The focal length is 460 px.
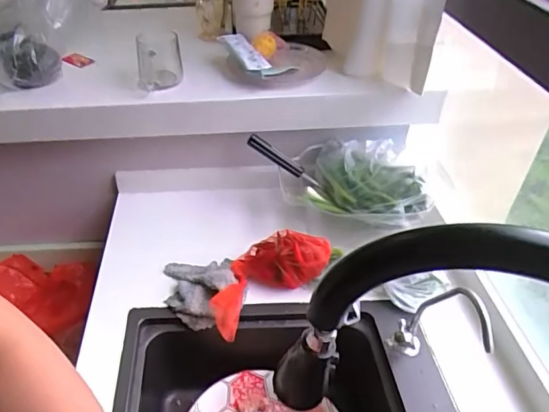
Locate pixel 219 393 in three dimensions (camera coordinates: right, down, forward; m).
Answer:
(-0.094, 0.313, 0.766)

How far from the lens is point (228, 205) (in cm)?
96.0

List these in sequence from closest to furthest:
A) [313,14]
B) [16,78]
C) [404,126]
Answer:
[16,78], [404,126], [313,14]

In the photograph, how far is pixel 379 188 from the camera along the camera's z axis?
816 millimetres

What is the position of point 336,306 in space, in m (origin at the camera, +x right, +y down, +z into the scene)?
(0.042, 0.070, 0.330)

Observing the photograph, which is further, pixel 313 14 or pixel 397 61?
pixel 313 14

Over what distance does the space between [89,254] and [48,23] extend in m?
0.511

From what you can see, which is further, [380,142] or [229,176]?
[229,176]

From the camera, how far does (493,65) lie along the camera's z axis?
849 mm

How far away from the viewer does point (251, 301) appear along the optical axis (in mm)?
772

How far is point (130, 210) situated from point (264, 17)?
483 mm

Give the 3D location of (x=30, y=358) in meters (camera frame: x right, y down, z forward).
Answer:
(-0.196, 0.123, 0.349)

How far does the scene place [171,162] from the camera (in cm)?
90.9

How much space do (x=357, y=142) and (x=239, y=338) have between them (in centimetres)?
41.6

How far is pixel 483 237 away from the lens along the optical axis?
0.272m

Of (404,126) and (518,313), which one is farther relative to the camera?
(404,126)

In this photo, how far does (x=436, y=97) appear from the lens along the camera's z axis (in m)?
0.862

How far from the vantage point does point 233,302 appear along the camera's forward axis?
2.306 ft

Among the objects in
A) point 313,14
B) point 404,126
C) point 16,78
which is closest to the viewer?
point 16,78

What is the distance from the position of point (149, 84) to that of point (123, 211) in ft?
0.954

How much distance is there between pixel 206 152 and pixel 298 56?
272mm

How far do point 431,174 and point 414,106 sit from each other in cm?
15.8

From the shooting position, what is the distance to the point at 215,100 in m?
0.813
